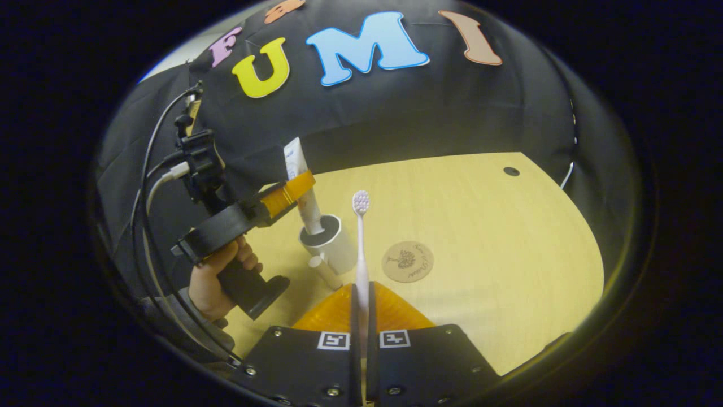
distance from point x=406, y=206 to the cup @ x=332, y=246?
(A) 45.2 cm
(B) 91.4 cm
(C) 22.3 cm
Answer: (C)
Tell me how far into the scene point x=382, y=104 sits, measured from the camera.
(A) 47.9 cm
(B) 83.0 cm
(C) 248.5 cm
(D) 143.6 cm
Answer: (A)
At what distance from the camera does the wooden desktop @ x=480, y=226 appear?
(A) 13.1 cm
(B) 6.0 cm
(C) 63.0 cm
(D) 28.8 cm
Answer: (D)
